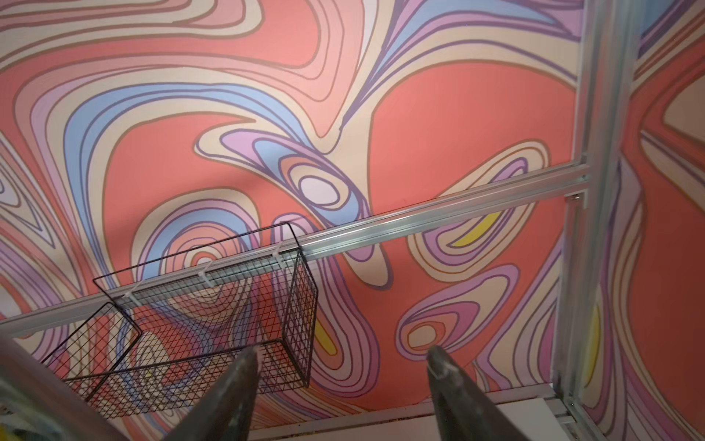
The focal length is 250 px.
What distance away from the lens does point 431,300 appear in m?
0.472

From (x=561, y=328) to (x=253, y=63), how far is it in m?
0.673

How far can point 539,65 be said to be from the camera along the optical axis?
0.306 metres

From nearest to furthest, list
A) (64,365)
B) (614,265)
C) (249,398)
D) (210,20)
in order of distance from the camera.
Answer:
(249,398) < (210,20) < (614,265) < (64,365)

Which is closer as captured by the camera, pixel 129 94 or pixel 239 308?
pixel 129 94

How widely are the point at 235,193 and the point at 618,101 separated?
52.0 cm

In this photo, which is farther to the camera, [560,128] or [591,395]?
[591,395]

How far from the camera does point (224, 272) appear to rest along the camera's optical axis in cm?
42.0

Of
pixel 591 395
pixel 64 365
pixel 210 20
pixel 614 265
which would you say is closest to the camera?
pixel 210 20

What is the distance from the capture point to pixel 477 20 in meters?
0.293

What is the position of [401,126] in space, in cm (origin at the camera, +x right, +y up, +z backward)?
(8.7, 12.4, -34.9)

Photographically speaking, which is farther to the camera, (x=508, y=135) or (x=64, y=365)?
(x=64, y=365)

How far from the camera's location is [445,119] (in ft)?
1.117

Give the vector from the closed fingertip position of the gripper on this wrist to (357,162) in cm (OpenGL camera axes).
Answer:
(2.4, 13.2, -28.1)

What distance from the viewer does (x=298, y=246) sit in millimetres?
393

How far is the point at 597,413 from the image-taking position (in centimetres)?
46.1

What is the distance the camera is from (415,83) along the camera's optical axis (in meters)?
0.326

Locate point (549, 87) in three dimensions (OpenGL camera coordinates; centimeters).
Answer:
(26.8, 15.7, -31.5)

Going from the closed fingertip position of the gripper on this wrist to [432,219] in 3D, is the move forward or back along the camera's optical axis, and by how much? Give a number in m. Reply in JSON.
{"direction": "forward", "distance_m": 0.267}

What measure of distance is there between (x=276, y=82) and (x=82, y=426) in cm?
35.9

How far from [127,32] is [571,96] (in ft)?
1.926

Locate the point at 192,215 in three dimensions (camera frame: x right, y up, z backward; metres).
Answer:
(-0.257, 0.007, -0.428)

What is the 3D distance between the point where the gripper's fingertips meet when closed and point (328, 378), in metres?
0.563

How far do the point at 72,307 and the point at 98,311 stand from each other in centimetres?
6.3

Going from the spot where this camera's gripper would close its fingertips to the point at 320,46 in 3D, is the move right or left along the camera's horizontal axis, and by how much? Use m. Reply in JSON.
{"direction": "left", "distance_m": 0.027}

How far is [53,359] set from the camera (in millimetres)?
581

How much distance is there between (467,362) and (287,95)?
596 millimetres
